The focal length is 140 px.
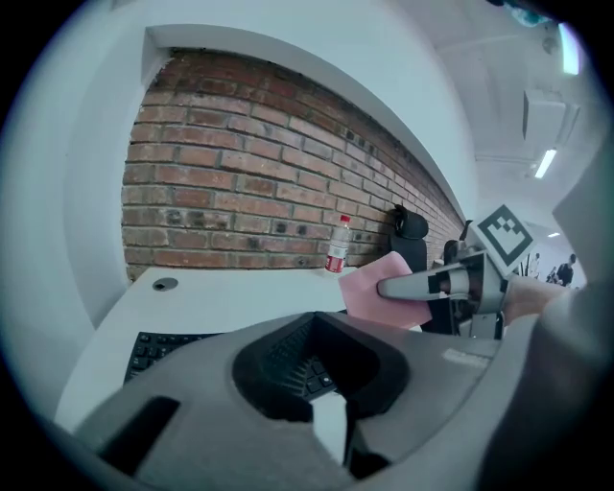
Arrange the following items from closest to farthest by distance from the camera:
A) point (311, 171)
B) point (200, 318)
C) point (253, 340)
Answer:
point (253, 340)
point (200, 318)
point (311, 171)

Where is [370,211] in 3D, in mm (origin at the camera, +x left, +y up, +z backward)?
(-282, 154, -647)

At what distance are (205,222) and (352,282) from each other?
0.409 metres

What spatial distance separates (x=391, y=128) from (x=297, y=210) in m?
0.571

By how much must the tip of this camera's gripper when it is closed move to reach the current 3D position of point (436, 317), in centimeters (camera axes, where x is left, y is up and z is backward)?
(-15.4, -4.2, -2.9)

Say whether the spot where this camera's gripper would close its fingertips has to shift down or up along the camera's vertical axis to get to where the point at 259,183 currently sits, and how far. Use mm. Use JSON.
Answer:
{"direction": "up", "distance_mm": 235}

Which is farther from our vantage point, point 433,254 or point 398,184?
point 433,254

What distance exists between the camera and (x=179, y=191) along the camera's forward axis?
302 mm

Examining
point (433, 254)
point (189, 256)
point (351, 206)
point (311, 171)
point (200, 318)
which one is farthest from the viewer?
point (433, 254)

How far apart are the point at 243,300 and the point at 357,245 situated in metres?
0.528

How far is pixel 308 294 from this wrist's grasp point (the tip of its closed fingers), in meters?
0.288

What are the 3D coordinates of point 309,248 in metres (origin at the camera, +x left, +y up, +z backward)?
(0.006, -0.019, -0.541)

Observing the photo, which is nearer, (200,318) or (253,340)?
(253,340)

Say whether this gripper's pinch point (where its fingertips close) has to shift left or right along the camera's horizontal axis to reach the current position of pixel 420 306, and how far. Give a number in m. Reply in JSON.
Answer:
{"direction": "right", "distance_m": 0.126}

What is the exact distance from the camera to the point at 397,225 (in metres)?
0.723

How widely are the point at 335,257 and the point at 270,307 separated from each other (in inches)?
10.05

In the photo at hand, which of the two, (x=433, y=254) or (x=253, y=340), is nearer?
(x=253, y=340)

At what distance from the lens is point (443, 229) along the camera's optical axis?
1316 mm

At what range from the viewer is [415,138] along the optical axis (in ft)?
1.620

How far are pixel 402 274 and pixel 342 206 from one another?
43.9 centimetres

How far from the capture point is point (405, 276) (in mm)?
146

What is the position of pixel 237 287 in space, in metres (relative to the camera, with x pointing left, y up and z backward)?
(0.193, -0.114, -0.348)

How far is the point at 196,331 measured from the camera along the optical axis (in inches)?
7.41

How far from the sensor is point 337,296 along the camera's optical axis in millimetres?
399

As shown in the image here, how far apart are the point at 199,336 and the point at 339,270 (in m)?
0.412

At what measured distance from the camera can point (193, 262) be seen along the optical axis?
1.194 ft

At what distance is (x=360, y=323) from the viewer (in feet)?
0.279
